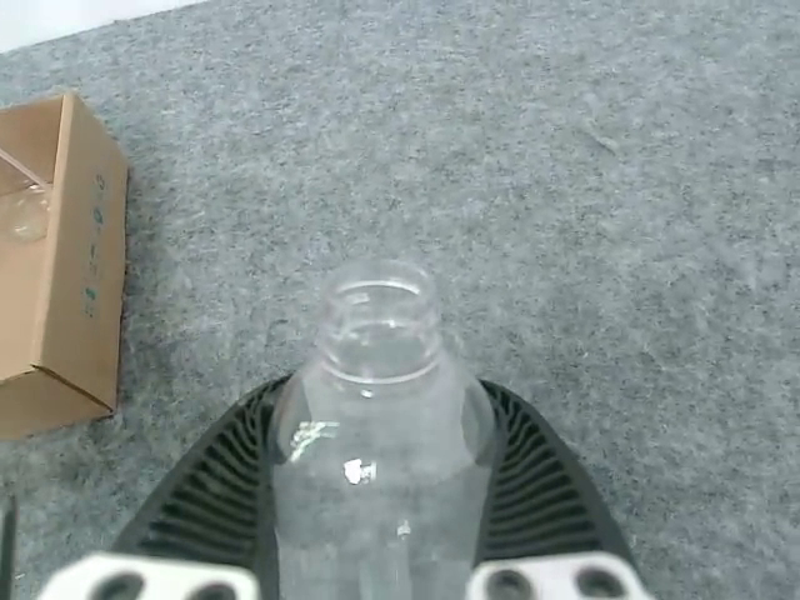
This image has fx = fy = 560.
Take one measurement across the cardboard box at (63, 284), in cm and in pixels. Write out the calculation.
Actual span ~ 15.6 cm
Endpoints: (63, 95), (63, 424)
Span in pixels = 424 - 95 = 329 px
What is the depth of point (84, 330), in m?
0.231
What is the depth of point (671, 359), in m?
0.224
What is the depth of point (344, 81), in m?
0.332
